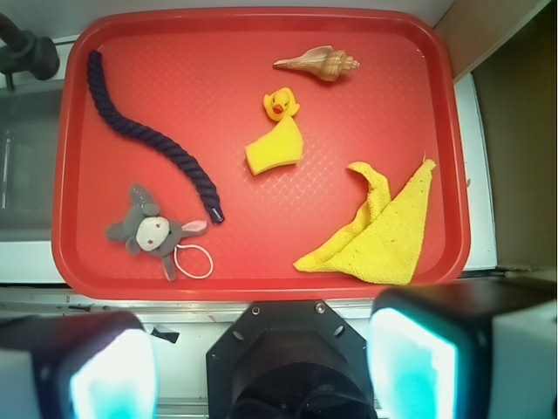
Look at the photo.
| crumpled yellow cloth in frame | yep |
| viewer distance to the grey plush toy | 25.3 centimetres |
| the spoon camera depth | not in the image |
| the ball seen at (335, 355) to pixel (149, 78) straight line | not in view |
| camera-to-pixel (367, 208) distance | 28.4 centimetres |
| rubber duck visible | yep |
